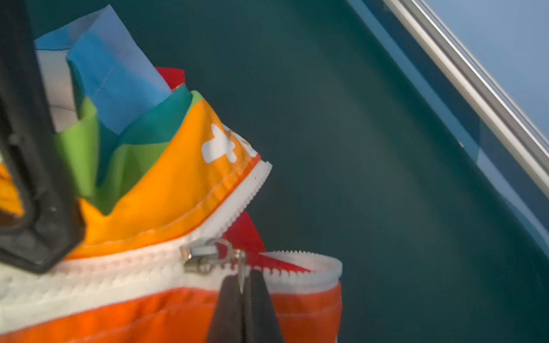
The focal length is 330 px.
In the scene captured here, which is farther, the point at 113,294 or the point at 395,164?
the point at 395,164

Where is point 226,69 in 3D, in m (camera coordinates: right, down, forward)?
(-0.055, -0.108, 0.355)

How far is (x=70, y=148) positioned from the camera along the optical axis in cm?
8.0

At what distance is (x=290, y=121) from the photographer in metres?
0.37

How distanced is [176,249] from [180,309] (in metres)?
0.02

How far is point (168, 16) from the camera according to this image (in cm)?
34.4

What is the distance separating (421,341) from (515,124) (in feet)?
0.79

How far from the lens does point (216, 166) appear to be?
0.436ft

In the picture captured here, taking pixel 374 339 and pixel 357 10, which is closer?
pixel 374 339

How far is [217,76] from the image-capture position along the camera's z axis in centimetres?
34.6

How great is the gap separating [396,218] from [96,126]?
35.0 cm

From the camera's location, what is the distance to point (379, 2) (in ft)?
1.59

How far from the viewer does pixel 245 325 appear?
7.7 cm

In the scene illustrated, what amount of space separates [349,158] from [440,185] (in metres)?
0.13

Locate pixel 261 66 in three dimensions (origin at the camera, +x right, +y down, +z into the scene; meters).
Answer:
(-0.017, -0.119, 0.379)

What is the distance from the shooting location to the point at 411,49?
0.48 metres

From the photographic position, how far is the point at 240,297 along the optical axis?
86 mm

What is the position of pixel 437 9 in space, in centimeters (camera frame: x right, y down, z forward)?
(22.1, -20.7, 44.3)

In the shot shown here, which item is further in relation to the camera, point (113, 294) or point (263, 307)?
point (113, 294)

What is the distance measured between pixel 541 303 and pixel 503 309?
6.4cm

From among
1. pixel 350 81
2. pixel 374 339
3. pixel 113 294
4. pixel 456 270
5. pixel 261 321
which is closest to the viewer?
pixel 261 321

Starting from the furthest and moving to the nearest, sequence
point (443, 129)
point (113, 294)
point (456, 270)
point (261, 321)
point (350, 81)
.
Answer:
point (443, 129) > point (350, 81) > point (456, 270) > point (113, 294) > point (261, 321)

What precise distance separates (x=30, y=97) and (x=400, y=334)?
0.34 m
